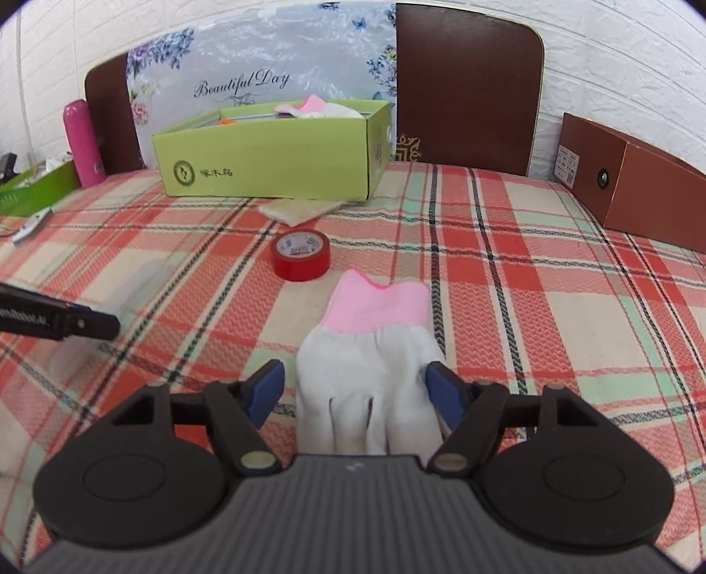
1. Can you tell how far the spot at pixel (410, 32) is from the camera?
approx. 34.1 centimeters
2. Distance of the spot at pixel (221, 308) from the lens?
approx. 21.9 centimeters
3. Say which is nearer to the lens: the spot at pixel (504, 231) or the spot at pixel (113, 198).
the spot at pixel (504, 231)
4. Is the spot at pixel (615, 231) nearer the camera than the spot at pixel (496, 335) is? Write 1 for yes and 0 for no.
0
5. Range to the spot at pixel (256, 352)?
approx. 19.0 centimeters
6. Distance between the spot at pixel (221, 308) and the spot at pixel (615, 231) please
approx. 42.6 centimeters
